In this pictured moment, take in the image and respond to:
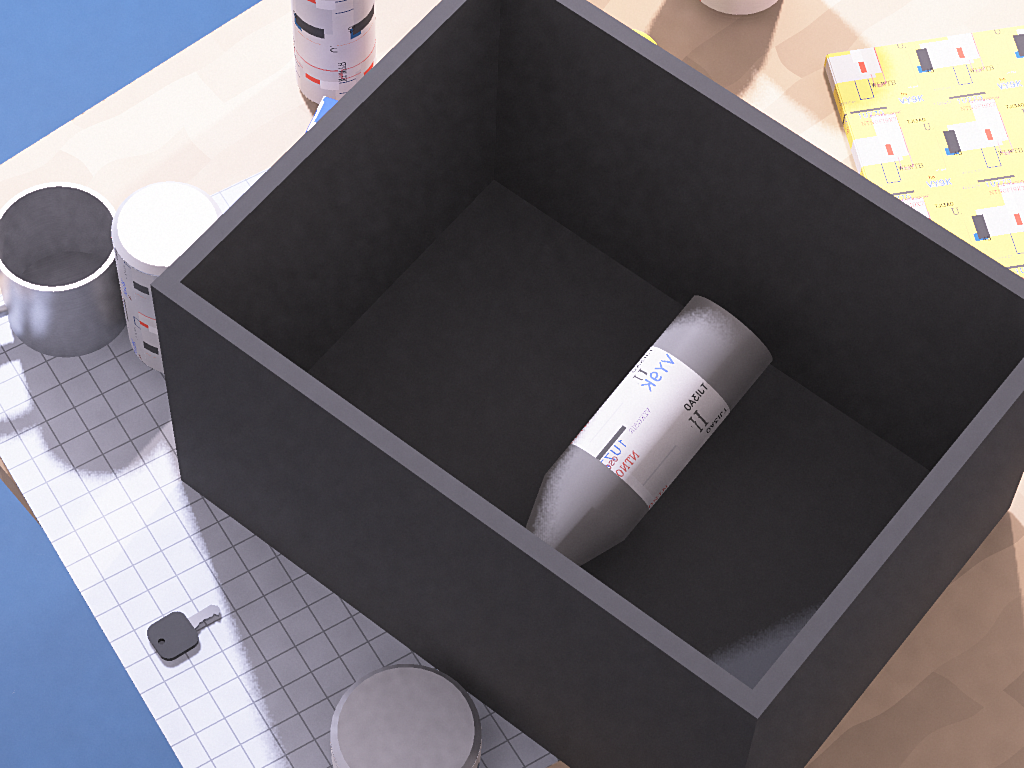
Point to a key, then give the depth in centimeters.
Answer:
[178,632], 163.7 centimeters

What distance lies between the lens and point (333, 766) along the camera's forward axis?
5.224 ft

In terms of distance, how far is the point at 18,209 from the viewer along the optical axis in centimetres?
170.7

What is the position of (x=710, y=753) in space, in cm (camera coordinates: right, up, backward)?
(10.3, -19.1, -145.5)

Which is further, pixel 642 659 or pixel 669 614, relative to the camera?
pixel 669 614

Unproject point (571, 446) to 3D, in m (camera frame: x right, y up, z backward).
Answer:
(0.035, -0.036, -1.635)

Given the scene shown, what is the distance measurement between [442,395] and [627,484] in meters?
0.161

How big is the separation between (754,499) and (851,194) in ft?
0.751

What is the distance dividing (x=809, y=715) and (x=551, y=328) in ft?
1.130

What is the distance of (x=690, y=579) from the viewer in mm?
1664

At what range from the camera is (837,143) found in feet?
6.011

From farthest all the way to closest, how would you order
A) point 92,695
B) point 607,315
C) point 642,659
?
1. point 92,695
2. point 607,315
3. point 642,659

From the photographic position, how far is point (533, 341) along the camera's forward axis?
174.4cm

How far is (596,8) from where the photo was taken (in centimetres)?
160.3

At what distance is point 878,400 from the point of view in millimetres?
1686

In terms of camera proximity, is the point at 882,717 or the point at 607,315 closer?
the point at 882,717

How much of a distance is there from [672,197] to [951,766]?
371 mm

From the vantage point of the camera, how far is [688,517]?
5.527 feet
